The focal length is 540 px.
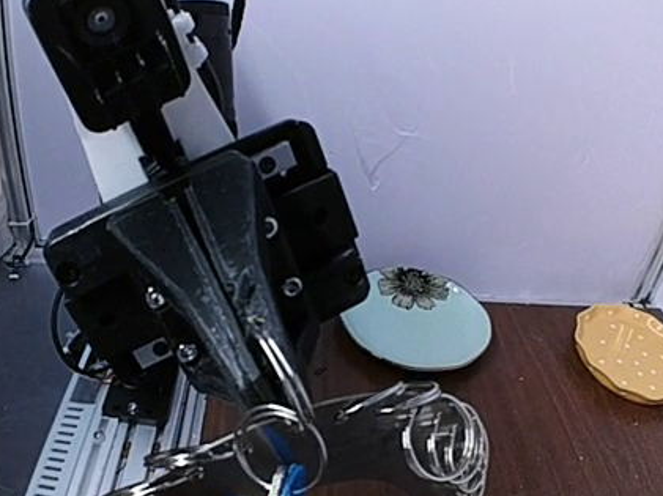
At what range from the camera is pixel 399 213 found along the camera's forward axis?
0.742m

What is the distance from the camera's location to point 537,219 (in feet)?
2.483

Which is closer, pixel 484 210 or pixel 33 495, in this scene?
pixel 33 495

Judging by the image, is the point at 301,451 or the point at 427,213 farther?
the point at 427,213

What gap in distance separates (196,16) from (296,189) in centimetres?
10.0

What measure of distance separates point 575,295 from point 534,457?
399 millimetres

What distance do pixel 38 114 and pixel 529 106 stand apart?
25.85 inches

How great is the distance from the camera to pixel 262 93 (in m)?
0.647

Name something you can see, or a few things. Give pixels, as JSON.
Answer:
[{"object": "keyring", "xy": [441, 441]}]

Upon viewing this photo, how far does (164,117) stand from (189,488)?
114 millimetres

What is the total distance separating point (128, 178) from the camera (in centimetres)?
17.3

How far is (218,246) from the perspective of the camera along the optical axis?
0.420 ft

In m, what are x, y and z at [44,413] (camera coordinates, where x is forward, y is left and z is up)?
(0.483, 0.297, -0.173)

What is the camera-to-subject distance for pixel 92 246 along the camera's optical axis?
150mm

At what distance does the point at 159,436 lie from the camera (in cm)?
48.7

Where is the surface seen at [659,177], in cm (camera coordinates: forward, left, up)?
(72.9, -51.5, 11.2)

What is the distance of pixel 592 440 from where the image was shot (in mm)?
541

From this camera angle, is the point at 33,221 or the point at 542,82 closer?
the point at 542,82
